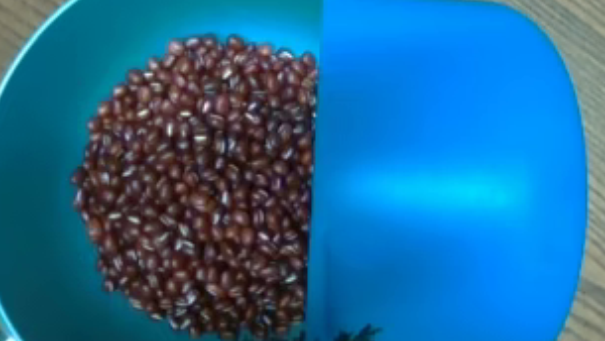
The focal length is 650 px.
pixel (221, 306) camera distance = 25.7 cm
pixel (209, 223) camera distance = 25.6 cm
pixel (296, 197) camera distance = 25.9 cm
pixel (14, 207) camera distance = 22.9 cm
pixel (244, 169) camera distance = 25.9 cm
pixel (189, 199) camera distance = 25.6 cm
